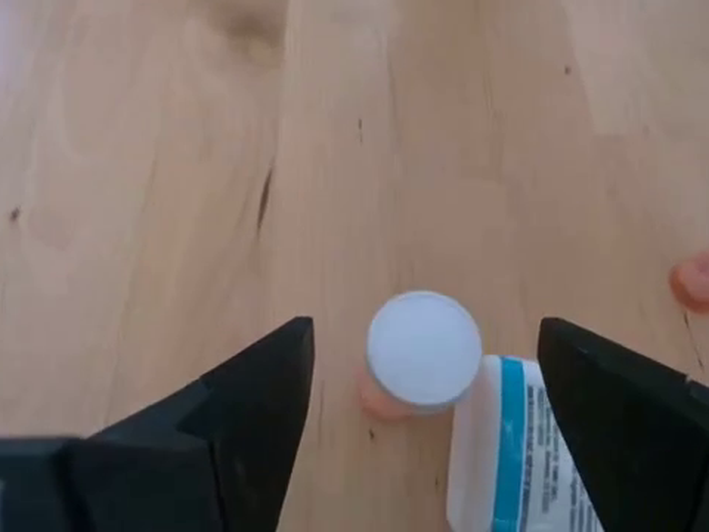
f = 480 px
From the viewpoint of this shot, is the pink bottle at x=421, y=353 under 0.061 m away? Return a boolean.
false

Pixel x=279, y=83: how much farther than the toppled white bottle at x=517, y=451?
0.092 m

What distance separates pixel x=563, y=424 from the camera?
0.096 m

For this image, determine the depth of pixel x=372, y=222.
0.187 m

What's the z-distance of pixel x=209, y=377 from the camera?
0.080 m

0.1 m: is pixel x=8, y=191 farther than that from the camera? Return a boolean.
true

